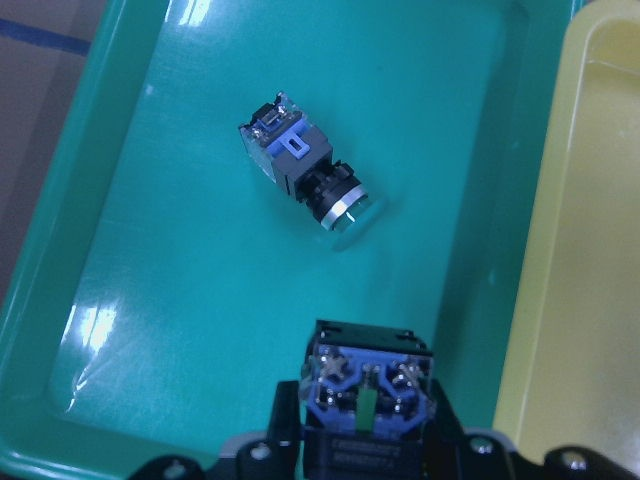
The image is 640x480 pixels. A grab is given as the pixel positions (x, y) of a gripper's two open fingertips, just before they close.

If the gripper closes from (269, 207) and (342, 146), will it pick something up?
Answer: Yes

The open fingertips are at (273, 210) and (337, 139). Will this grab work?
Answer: Yes

